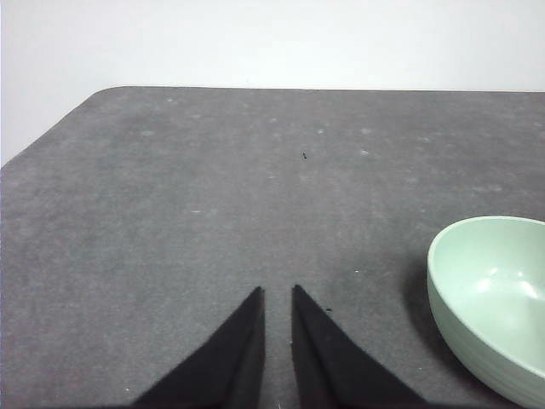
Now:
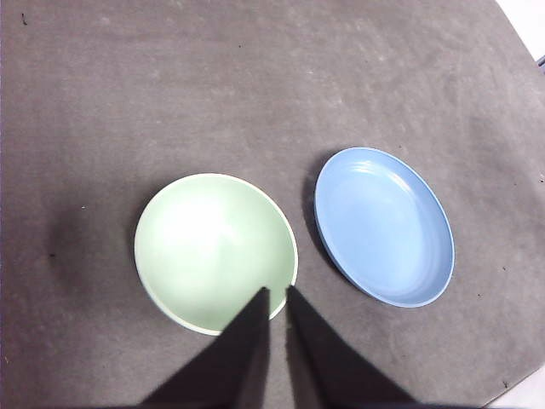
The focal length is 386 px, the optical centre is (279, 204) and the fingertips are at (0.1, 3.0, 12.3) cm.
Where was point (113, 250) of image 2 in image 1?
[393, 314]
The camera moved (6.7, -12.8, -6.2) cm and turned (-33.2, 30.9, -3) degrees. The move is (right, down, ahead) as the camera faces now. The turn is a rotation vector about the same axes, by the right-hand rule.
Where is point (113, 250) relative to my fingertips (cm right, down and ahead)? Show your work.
In image 1: (393, 314)
Lens distortion: small
Without the rotation = (393, 314) rotated by (33.2, -30.9, 3) degrees = (174, 78)
Disparity in y = 78 - 250 = -172 px
Pixels from centre = 78 - 204 = -126 px
Depth = (focal length · move down - pixels from centre · move ahead) / disparity = (386 · (-12.8) - (-126) · (-6.2)) / (-172) = (-4940.8 - 781.2) / (-172) = -5722 / (-172) = 33.3 cm
Right of the camera = (x - centre x) · depth / focal length = (113 - 279) · 33.3 / 386 = -14.3 cm
Down from the camera = (y - centre y) · depth / focal length = (250 - 204) · 33.3 / 386 = 4.0 cm
Offset = (right, down, depth) - fingertips = (-14.3, 4.0, 33.3) - (0.1, 3.0, 12.3) = (-14.4, 1.0, 21.0) cm
Is that point where the fingertips would close? no
